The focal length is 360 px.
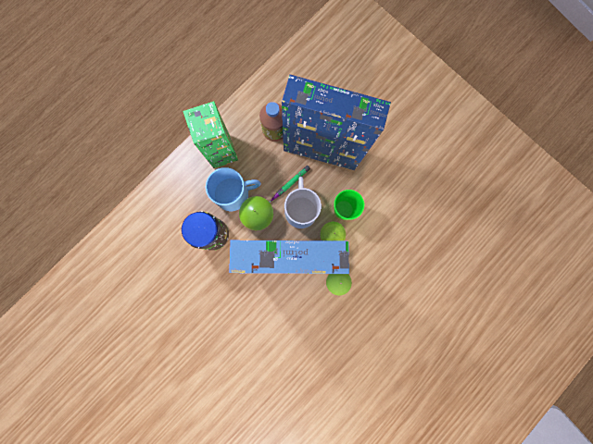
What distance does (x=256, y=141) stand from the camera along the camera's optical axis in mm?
926

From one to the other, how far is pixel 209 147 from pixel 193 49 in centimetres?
113.1

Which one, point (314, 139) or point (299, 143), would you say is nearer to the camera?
point (314, 139)

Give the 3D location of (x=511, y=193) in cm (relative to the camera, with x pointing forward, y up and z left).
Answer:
(92.6, 7.4, -56.2)

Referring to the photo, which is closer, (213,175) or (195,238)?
(195,238)

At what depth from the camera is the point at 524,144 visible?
3.090ft

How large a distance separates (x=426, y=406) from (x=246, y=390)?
1.442ft

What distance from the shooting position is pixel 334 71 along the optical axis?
3.124ft

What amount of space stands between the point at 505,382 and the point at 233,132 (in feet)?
3.040

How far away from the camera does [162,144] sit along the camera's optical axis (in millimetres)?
1599

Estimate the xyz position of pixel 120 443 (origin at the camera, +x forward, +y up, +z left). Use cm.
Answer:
(83.7, -52.3, 41.4)

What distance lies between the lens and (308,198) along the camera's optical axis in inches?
35.44

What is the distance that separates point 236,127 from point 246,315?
0.484 m

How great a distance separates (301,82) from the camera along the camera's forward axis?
64.2cm

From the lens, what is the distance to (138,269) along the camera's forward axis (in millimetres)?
882

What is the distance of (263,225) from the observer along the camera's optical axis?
84.3 cm

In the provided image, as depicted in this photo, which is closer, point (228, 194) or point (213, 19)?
point (228, 194)

